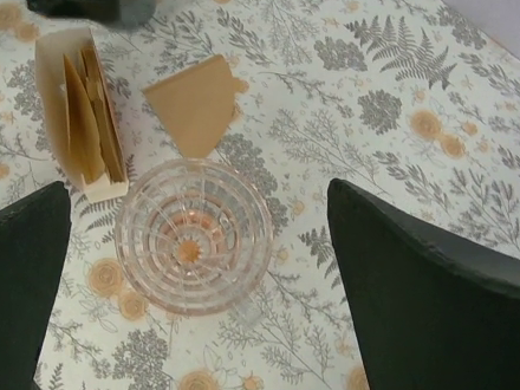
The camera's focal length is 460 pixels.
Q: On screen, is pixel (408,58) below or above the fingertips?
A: above
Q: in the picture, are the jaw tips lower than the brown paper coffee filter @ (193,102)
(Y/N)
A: Y
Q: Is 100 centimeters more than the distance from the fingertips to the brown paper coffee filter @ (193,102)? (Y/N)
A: Y
